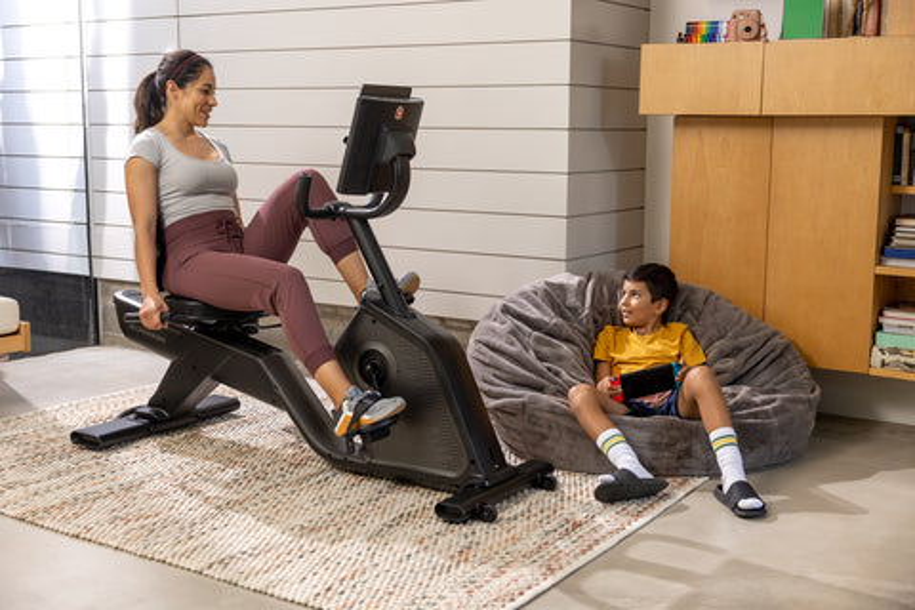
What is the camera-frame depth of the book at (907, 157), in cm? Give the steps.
Opposite edges: (907, 128), (907, 186)
Actual size parallel to the image plane ≈ 18.9 cm
Size in pixels = 186 − 128 = 58 px
Focal length ≈ 1140 px
Distance = focal length × actual size ÷ size in pixels = 1140 × 18.9 ÷ 58 = 371.5 cm
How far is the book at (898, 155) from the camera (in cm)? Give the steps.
Opposite edges: (901, 125), (896, 185)
Actual size parallel to the image plane ≈ 19.8 cm
Size in pixels = √((901 − 896)² + (185 − 125)²) = 60 px
Distance = focal length × actual size ÷ size in pixels = 1140 × 19.8 ÷ 60 = 376.2 cm
